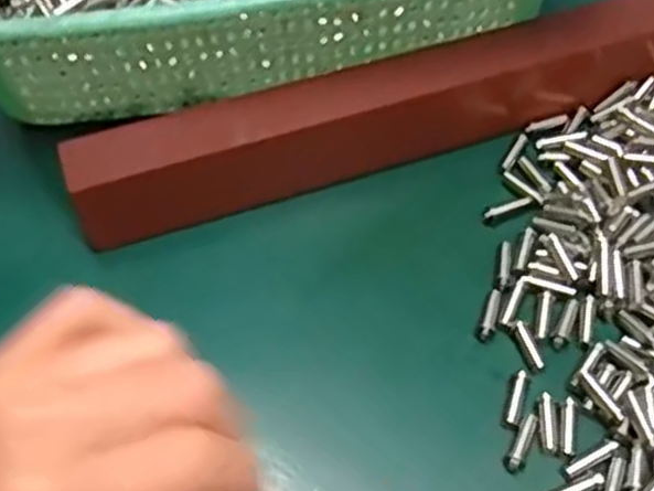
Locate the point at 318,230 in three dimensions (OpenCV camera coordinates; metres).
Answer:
(-0.003, -0.006, 0.329)

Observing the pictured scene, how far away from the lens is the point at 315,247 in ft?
1.062

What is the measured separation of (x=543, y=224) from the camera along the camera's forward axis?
33.0 centimetres

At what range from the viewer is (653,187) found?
32.7cm

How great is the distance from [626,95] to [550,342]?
0.425ft

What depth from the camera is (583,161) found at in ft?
1.127

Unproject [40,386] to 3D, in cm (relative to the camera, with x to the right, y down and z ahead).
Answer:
(-6.9, 3.4, 20.0)

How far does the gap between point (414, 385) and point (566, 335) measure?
59 mm

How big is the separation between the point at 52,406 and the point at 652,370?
7.95 inches

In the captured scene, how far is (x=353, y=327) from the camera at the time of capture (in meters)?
0.314

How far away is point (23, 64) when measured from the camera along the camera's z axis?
1.094 ft

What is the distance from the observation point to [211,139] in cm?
31.8

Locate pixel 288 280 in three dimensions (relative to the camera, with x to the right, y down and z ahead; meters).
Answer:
(-0.015, 0.014, 0.319)

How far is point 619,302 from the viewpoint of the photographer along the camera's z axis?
0.304m

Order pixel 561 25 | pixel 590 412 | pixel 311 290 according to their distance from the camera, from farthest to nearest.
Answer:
pixel 561 25 > pixel 311 290 > pixel 590 412

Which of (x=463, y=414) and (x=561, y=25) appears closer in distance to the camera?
(x=463, y=414)

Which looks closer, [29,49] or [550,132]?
[29,49]

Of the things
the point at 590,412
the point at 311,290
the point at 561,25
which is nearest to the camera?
the point at 590,412

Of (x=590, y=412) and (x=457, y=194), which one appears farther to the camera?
(x=457, y=194)

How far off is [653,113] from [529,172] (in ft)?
0.200

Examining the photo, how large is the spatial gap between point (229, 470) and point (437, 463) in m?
0.117

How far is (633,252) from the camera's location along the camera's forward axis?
309 mm

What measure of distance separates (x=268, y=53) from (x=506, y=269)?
0.430 ft
